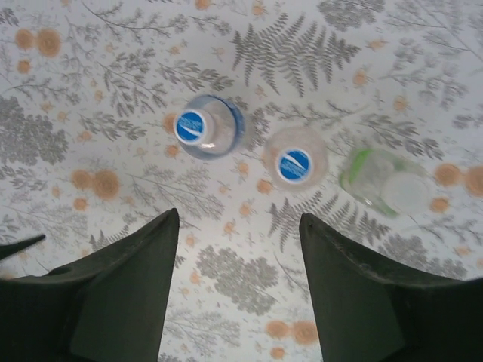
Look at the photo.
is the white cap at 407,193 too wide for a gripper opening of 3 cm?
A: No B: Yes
B
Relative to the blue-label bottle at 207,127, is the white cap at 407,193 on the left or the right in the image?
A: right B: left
A
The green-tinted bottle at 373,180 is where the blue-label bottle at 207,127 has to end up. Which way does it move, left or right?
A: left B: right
B
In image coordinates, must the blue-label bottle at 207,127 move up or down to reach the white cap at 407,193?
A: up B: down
B
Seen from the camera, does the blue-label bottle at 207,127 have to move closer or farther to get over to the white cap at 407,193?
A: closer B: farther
B
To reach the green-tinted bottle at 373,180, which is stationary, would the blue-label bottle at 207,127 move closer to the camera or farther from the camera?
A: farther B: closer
A
